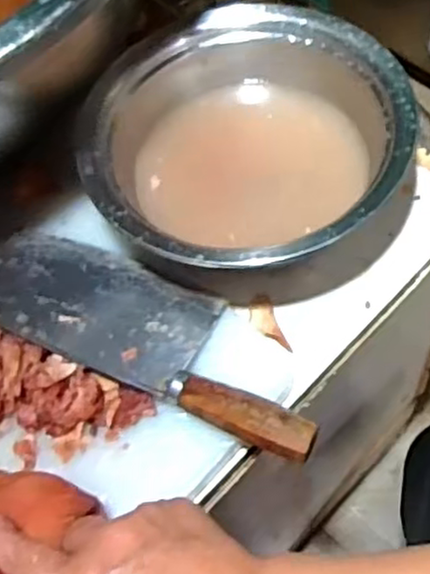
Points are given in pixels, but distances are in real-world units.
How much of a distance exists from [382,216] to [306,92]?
0.430 ft

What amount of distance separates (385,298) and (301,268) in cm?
7.3

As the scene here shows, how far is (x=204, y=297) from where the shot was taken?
0.54 metres

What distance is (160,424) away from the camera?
51.2cm

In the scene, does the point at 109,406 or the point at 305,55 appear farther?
the point at 305,55

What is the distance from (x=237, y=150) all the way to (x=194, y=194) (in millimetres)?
56

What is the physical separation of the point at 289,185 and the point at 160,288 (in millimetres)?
157

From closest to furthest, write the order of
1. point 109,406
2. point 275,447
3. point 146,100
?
point 275,447 < point 109,406 < point 146,100

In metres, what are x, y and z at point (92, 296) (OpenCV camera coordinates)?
(-0.092, 0.006, 0.541)

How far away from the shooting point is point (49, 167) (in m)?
0.60

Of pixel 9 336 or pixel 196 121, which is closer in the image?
pixel 9 336

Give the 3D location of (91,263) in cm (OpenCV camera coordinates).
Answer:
(-9.7, -2.0, 56.0)

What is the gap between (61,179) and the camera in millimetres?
607

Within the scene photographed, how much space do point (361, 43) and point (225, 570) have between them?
412mm

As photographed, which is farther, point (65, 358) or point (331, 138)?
point (331, 138)

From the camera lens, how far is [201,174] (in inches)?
23.92

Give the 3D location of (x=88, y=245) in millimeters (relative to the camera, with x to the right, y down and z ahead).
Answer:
(-101, -34, 572)

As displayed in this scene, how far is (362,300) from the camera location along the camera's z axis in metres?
0.55

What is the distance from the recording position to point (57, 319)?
527mm

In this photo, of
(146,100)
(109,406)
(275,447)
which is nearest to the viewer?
(275,447)

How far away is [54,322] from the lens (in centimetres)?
52.7

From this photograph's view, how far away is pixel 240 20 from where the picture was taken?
56.8cm
